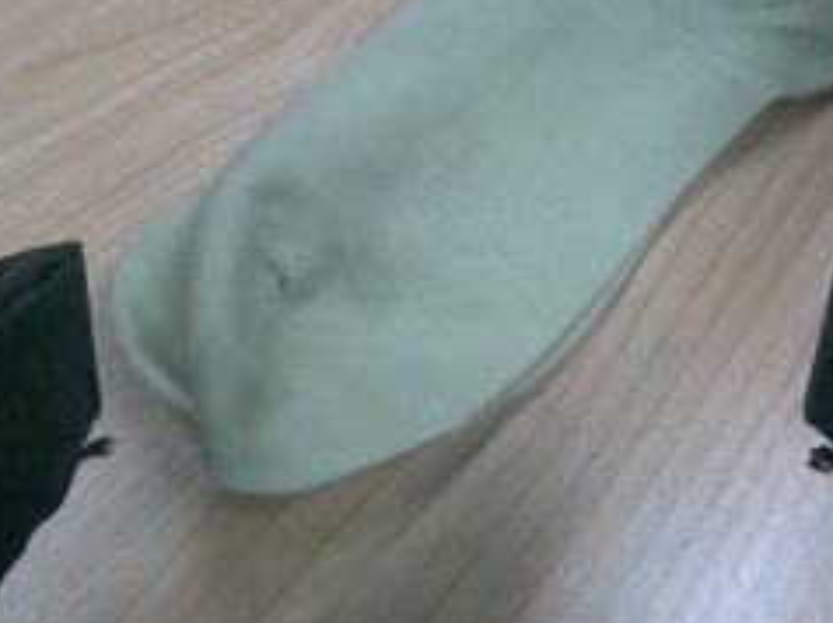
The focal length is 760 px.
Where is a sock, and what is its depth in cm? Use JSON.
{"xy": [390, 267], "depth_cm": 14.2}
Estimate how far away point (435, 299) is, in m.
0.143
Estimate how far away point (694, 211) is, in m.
0.166
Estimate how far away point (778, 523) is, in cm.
13.5
